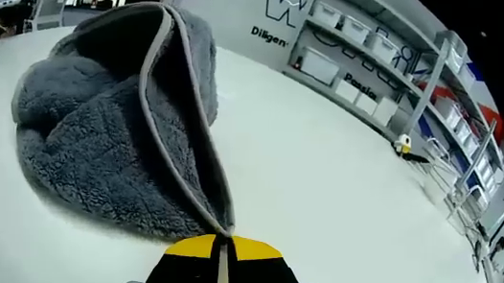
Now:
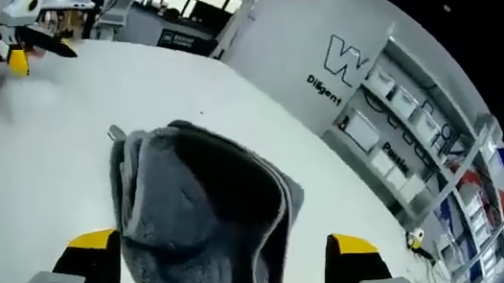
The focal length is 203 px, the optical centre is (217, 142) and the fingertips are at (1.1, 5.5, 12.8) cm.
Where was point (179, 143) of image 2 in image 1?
[80, 41]
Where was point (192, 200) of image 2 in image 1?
[87, 73]
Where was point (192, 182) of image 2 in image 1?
[90, 63]
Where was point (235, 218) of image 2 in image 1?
[132, 72]
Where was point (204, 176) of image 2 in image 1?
[104, 57]
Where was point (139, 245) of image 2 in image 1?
[26, 124]
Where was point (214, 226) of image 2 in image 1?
[108, 86]
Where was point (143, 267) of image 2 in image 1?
[24, 143]
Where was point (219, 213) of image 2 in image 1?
[117, 77]
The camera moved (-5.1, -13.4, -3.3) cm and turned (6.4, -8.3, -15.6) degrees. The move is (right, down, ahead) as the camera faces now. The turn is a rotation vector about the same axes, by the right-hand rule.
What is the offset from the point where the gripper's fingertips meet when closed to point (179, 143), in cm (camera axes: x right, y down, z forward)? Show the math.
Same point in image 1: (80, 41)
Lens distortion: too large to triangulate
Depth ≈ 24.2 cm
Right of the camera = (x - centre x) · depth / focal length = (179 - 217) · 24.2 / 203 = -4.5 cm
Down from the camera = (y - centre y) · depth / focal length = (143 - 142) · 24.2 / 203 = 0.1 cm
From the fingertips = (right, down, depth) - fingertips = (-4.5, 0.1, 24.2) - (1.1, 5.5, 12.8) = (-5.6, -5.4, 11.4) cm
Between the fingers? no
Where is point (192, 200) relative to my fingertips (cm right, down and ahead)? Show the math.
Same point in image 1: (87, 73)
Lens distortion: too large to triangulate
Depth ≈ 20.4 cm
Right of the camera ≈ -2.7 cm
Down from the camera ≈ 6.0 cm
From the fingertips = (right, down, depth) - fingertips = (-2.7, 6.0, 20.4) - (1.1, 5.5, 12.8) = (-3.8, 0.5, 7.6) cm
Between the fingers? no
